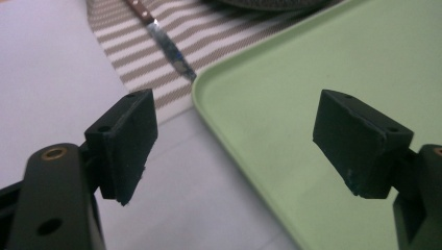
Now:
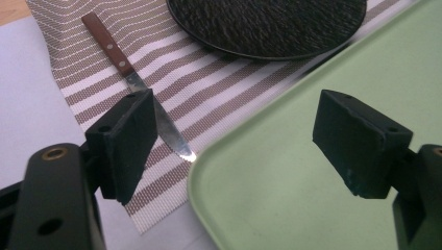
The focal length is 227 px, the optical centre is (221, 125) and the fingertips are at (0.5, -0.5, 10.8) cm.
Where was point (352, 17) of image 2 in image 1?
out of view
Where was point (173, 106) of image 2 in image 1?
[184, 46]
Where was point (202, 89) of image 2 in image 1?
[209, 35]
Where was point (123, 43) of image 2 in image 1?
[146, 2]
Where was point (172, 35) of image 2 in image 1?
out of view
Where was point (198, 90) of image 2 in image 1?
[206, 35]
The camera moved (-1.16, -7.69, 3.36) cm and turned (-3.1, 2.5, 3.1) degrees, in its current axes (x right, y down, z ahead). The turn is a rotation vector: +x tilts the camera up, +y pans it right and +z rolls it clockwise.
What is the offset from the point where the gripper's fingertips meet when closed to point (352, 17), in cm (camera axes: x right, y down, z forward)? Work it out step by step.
Match in image 1: out of view, so can't triangulate
Depth ~ 22.8 cm
Right of the camera ~ 13.4 cm
Down from the camera ~ -11.0 cm
From the fingertips = (right, down, depth) - fingertips = (13.4, -11.0, 22.8) - (0.5, -0.5, 10.8) = (12.9, -10.5, 12.0) cm
Between the fingers? no
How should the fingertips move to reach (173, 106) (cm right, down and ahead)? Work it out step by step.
Match in image 1: (184, 46)
Lens distortion: small
With the camera's turn undone = (184, 46) rotated by (3.1, -2.5, -3.1) degrees = (168, 34)
Parallax in y = 34 - 106 = -72 px
Pixels from centre = 34 - 125 = -91 px
Depth = (focal length * move down - pixels from centre * move ahead) / parallax = (227 * (-7.69) - (-91) * 3.36) / (-72) = (-1745.63 - (-305.76)) / (-72) = -1439.87 / (-72) = 20.0 cm
Right of the camera = (x - centre x) * depth / focal length = (173 - 221) * 20.0 / 227 = -4.2 cm
Down from the camera = (y - centre y) * depth / focal length = (106 - 125) * 20.0 / 227 = -1.7 cm
From the fingertips = (right, down, depth) - fingertips = (-4.2, -1.7, 20.0) - (0.5, -0.5, 10.8) = (-4.7, -1.2, 9.2) cm
Between the fingers? no
